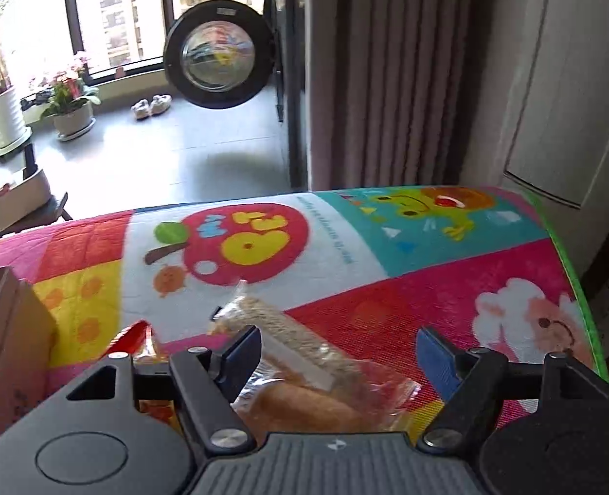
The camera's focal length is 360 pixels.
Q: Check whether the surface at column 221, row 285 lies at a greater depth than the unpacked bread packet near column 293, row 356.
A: Yes
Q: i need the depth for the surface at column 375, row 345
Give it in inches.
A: 8.6in
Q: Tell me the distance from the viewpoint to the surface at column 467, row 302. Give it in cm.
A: 24.0cm
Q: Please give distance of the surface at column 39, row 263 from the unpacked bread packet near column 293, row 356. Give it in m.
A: 0.283m
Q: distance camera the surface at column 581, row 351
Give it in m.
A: 0.201m
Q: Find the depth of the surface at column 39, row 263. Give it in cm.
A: 29.3cm
